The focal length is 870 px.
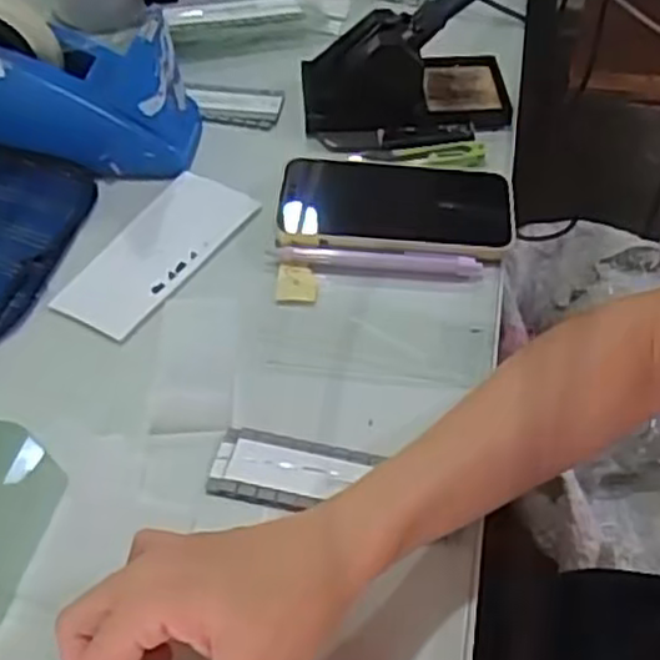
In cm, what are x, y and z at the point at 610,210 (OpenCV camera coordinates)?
(60.2, -25.7, 180.9)

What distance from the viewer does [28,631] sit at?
42.7cm

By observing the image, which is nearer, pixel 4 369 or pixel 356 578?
pixel 356 578

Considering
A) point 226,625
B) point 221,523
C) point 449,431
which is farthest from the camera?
point 221,523

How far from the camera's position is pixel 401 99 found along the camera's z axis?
0.66 meters

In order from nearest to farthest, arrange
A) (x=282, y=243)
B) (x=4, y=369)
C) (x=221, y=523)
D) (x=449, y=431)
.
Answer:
(x=449, y=431)
(x=221, y=523)
(x=4, y=369)
(x=282, y=243)

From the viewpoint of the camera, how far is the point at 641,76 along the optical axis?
1303 millimetres

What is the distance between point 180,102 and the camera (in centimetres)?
63.7

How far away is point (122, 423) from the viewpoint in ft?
1.66

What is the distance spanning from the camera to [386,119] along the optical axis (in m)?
0.67

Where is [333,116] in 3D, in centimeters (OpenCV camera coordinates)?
(0.3, -16.5, 66.9)

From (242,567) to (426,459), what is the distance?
0.09m

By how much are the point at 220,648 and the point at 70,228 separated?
0.34m

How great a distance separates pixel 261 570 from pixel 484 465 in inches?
4.38

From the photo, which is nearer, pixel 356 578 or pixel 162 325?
pixel 356 578

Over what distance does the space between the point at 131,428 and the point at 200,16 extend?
0.39 meters

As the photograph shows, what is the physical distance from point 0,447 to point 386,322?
0.23 metres

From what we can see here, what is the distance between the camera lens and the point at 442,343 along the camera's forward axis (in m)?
0.54

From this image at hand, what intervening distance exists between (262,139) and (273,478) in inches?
11.56

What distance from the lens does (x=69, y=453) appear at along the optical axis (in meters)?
0.49

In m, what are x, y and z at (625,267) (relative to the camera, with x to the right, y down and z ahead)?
(0.376, -0.079, 1.073)

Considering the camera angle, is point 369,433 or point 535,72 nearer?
point 369,433

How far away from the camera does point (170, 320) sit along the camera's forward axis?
1.797ft
